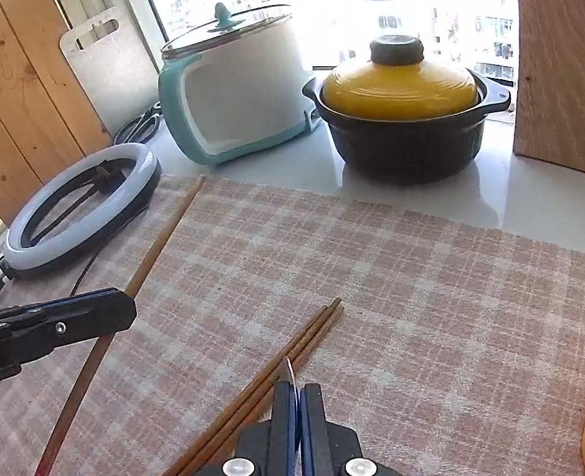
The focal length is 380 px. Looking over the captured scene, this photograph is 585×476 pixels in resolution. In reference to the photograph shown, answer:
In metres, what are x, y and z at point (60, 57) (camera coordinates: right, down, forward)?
(-0.376, -0.313, 0.499)

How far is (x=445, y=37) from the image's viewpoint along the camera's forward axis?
1.402 feet

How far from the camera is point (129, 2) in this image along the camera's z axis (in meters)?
0.56

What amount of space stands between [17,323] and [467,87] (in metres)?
0.35

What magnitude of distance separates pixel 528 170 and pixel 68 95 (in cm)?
65.7

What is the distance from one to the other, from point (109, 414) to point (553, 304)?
1.075ft

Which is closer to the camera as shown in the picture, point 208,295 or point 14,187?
point 208,295

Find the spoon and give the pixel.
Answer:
(288, 371)

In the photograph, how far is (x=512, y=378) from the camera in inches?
7.46

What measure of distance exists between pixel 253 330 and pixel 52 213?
436 millimetres

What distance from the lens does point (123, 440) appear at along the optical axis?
219mm

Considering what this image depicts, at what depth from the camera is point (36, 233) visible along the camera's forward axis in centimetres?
47.2

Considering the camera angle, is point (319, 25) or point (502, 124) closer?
point (502, 124)

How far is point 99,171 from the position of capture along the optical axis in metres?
0.49

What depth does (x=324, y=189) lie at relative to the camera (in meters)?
0.36

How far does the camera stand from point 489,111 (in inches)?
10.87

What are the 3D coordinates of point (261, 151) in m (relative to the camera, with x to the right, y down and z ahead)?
(-0.036, -0.105, 0.452)
